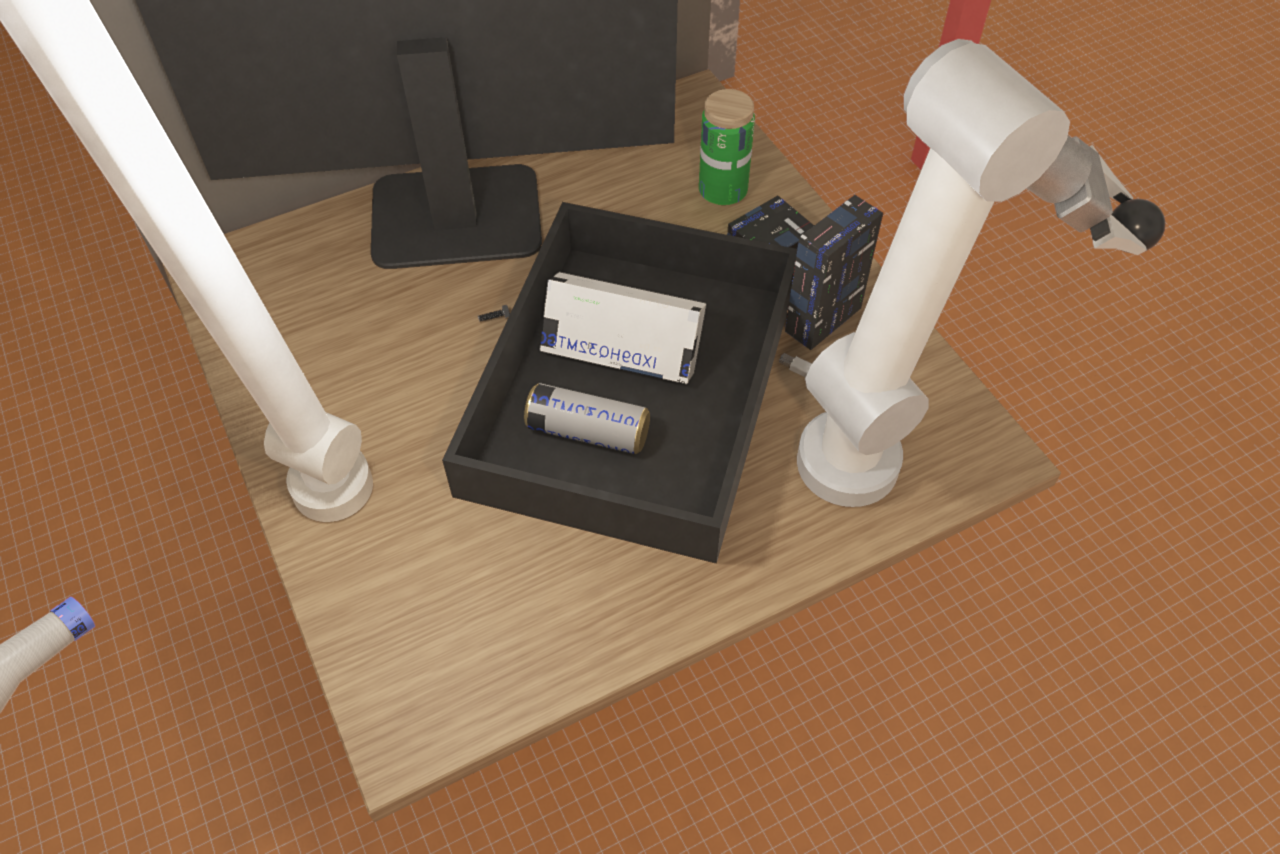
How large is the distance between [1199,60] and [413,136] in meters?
2.392

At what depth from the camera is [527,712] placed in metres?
1.103

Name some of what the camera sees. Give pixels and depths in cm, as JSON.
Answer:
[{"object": "can", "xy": [587, 418], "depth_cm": 124.2}, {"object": "monitor", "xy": [420, 101], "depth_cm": 130.0}]

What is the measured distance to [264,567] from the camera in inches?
82.23

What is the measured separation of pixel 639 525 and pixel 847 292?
39.1 centimetres

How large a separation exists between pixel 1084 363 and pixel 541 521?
154.6 cm

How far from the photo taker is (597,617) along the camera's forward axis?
1.161 m

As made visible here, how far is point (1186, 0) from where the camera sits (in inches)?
120.85

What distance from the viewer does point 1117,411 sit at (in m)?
2.282

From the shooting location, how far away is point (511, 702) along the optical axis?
3.640 feet

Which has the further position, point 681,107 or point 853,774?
point 853,774

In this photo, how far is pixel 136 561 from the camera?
6.881 feet

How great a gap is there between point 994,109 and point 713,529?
486 mm

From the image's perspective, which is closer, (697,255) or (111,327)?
(697,255)

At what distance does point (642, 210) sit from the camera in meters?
1.500

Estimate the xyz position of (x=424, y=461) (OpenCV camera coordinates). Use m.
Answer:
(-0.243, 0.039, 1.273)

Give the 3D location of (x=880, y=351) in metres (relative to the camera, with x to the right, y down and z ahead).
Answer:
(0.227, -0.071, 1.067)

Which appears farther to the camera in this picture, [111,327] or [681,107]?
[111,327]
